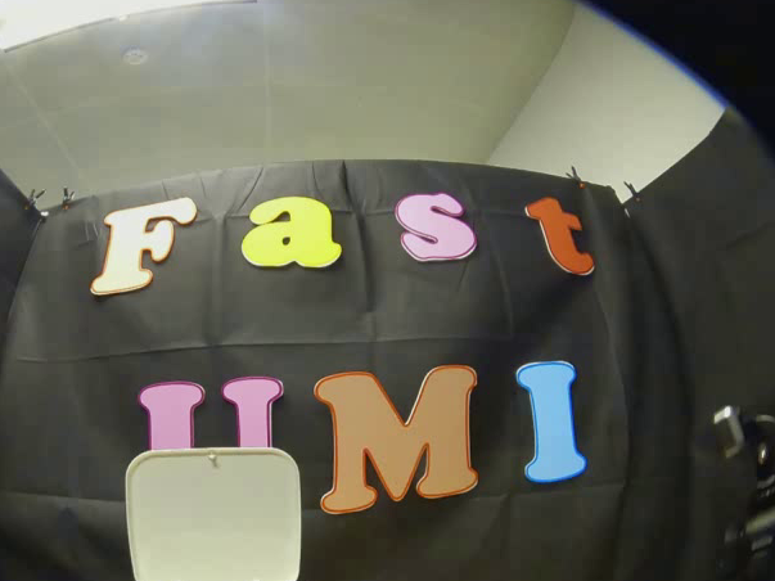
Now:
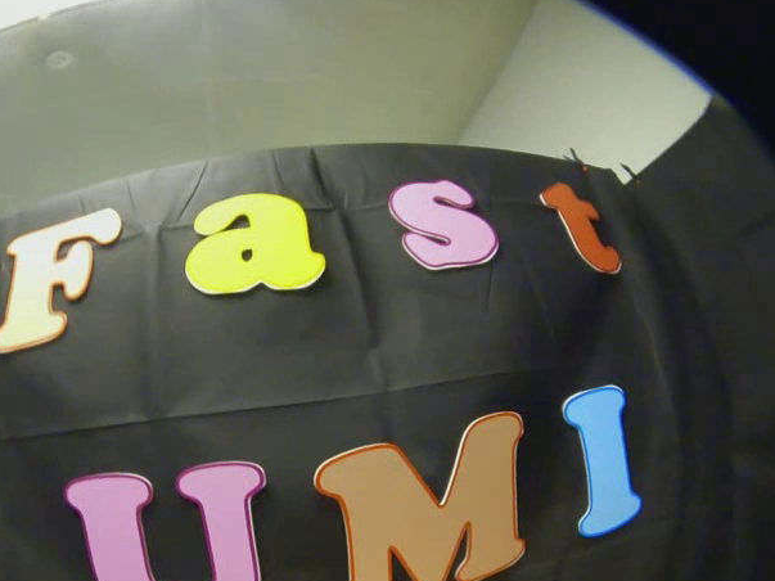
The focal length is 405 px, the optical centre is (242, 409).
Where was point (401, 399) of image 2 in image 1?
[384, 347]
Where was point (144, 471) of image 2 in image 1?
[200, 380]
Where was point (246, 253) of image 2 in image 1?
[285, 239]
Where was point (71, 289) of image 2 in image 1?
[156, 254]
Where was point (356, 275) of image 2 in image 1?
[363, 260]
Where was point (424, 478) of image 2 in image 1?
[393, 402]
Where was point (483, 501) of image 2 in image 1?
[441, 430]
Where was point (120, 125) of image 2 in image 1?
[190, 116]
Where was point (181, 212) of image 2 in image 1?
[241, 205]
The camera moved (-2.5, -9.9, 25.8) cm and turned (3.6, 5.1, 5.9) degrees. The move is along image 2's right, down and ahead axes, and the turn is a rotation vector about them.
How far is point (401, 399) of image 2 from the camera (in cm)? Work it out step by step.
In image 1: (384, 347)
Lens distortion: too large to triangulate
Depth by eye ≈ 54.3 cm
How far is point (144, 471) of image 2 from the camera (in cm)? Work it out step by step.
In image 1: (200, 380)
Lens distortion: too large to triangulate
Depth by eye ≈ 57.3 cm
